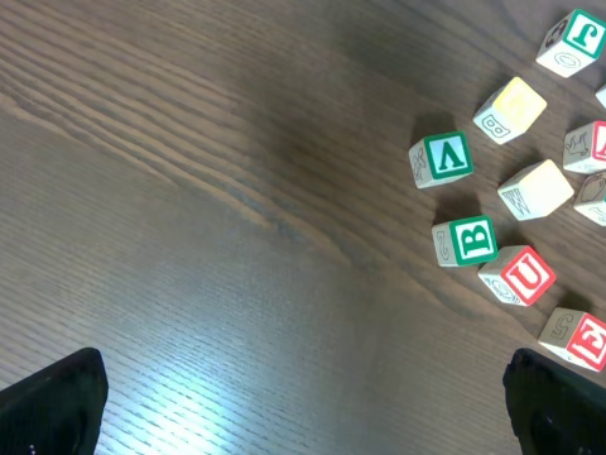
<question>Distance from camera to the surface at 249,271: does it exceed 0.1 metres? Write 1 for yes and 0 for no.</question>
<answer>1</answer>
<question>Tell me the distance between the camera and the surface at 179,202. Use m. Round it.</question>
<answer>0.29 metres</answer>
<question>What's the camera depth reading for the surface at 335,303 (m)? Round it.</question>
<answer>0.29 metres</answer>
